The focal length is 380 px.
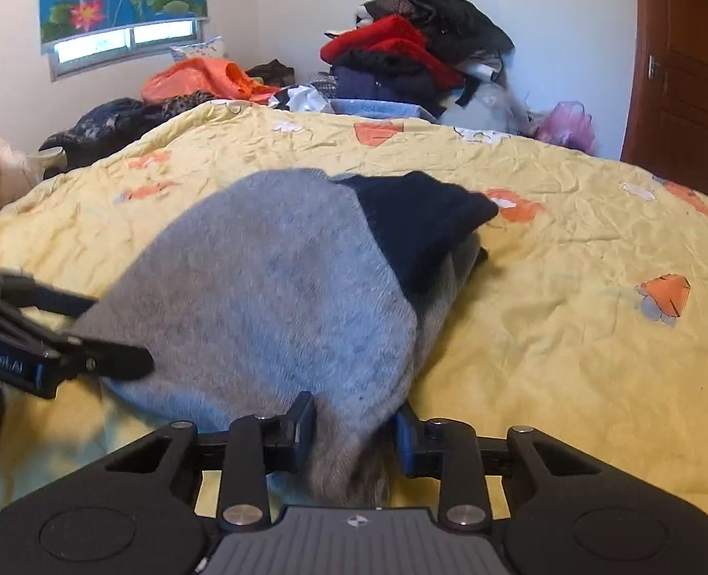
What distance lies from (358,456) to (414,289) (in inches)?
3.69

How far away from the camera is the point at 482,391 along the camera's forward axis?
17.2cm

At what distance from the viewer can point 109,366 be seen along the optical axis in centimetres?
15.0

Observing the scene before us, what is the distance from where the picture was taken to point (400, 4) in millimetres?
1479

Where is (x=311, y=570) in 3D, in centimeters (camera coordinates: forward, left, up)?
(4.1, 0.6, -3.8)

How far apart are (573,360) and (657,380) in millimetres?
60

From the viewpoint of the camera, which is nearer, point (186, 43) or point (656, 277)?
point (656, 277)

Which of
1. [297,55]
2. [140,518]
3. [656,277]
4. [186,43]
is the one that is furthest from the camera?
[297,55]

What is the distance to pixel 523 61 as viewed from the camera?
5.764 feet

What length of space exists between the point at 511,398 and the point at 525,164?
437 mm

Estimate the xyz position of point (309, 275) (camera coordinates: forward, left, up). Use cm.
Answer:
(20.2, 2.4, 0.7)

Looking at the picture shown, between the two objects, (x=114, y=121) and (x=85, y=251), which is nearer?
(x=85, y=251)

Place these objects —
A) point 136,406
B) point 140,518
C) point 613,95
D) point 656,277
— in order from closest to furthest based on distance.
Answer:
point 140,518 → point 136,406 → point 656,277 → point 613,95

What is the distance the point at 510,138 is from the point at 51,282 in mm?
691

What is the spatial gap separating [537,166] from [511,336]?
391 mm

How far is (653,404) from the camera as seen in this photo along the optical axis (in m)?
0.152

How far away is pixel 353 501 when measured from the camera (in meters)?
0.101

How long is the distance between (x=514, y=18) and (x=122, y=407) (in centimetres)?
242.2

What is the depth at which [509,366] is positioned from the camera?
0.184m

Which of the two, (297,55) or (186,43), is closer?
(186,43)

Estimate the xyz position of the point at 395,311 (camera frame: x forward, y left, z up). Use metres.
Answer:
(0.166, -0.018, -0.011)

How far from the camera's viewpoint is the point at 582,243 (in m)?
0.299

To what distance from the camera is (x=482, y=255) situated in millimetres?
269
